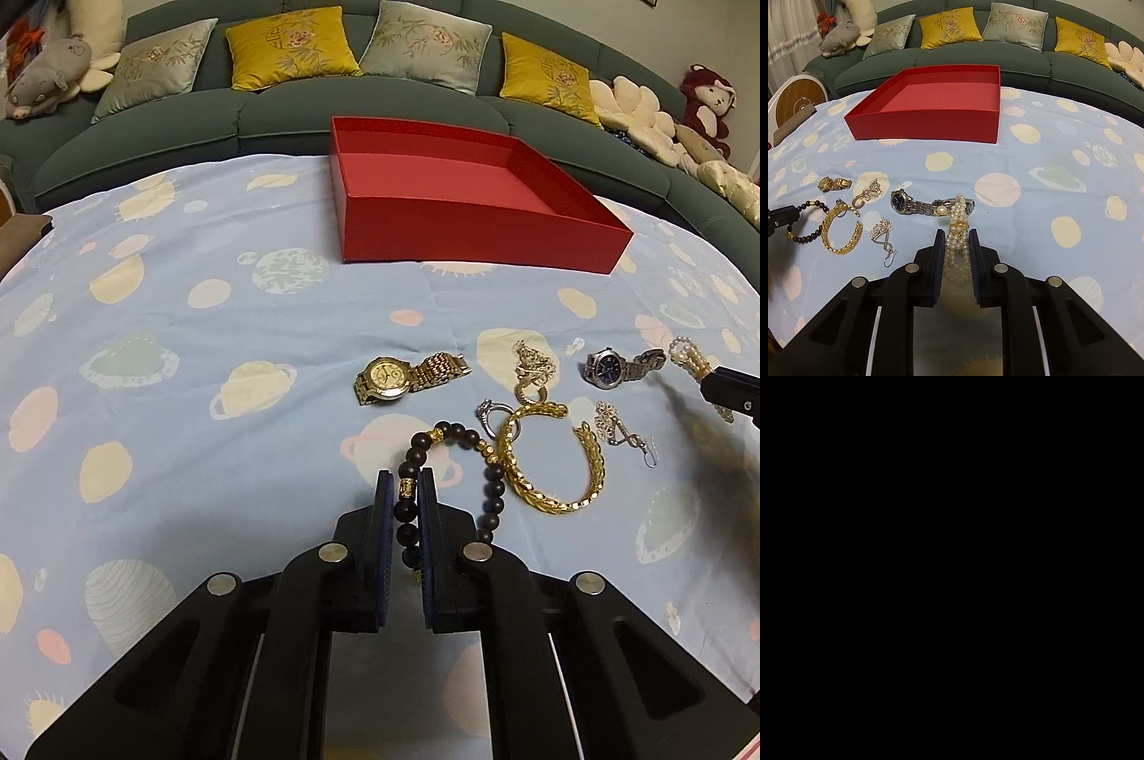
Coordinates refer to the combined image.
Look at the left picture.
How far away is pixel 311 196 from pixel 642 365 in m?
0.301

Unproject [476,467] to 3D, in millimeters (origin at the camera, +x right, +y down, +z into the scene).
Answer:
(42, 39, 155)

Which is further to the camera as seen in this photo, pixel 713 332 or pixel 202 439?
pixel 713 332

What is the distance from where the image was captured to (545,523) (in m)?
0.140

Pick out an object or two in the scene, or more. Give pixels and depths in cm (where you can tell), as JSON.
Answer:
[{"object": "bedspread", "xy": [185, 363], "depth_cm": 17.6}, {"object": "gold watch", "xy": [389, 381], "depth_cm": 16.8}, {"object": "woven bangle", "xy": [547, 467]}, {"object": "red box", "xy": [465, 232], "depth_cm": 22.8}, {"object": "bead bracelet", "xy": [465, 439]}]

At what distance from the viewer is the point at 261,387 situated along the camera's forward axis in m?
0.171

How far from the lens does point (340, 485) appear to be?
0.145 meters

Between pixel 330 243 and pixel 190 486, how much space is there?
188mm

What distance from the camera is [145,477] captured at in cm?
13.6

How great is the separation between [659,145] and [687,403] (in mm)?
1550

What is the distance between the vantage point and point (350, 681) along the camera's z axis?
0.098 metres

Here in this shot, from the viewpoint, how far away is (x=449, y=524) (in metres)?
0.084

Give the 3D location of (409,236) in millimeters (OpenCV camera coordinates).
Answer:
(18, -94, 225)

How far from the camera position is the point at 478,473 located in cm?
15.3

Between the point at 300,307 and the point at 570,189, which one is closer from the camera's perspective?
the point at 300,307

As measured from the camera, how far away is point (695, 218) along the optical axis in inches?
30.20

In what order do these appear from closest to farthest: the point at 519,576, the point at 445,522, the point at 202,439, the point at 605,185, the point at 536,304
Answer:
the point at 519,576 → the point at 445,522 → the point at 202,439 → the point at 536,304 → the point at 605,185

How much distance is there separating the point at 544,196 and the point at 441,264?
8.52 inches
